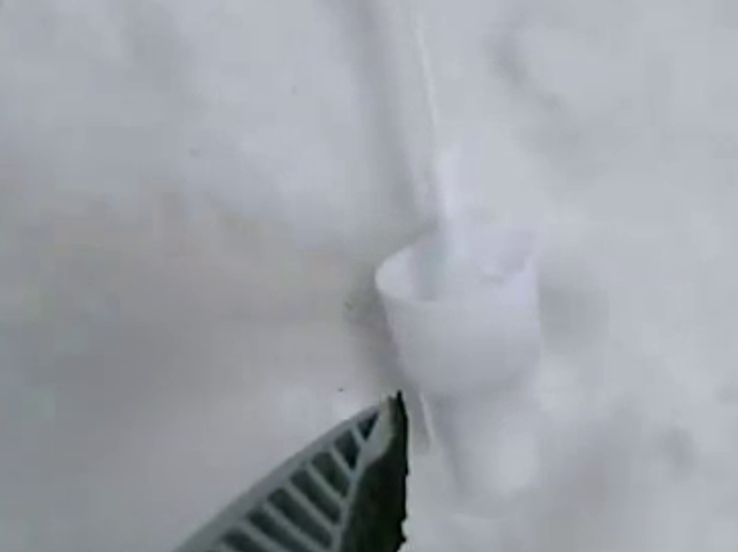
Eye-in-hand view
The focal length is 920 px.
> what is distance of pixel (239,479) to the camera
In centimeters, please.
Around 17 cm
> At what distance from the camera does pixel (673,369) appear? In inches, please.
Around 6 in
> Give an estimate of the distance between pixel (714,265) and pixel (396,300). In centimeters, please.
Around 5 cm
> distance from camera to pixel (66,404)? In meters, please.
Around 0.16 m
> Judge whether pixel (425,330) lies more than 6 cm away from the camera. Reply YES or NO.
YES
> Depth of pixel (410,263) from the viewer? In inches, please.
Around 6 in
